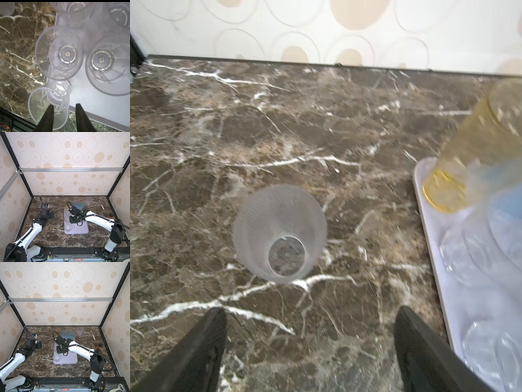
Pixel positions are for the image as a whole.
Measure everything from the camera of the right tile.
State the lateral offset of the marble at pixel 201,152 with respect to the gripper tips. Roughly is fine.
16 cm to the left.
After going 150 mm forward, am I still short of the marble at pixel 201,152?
Yes.
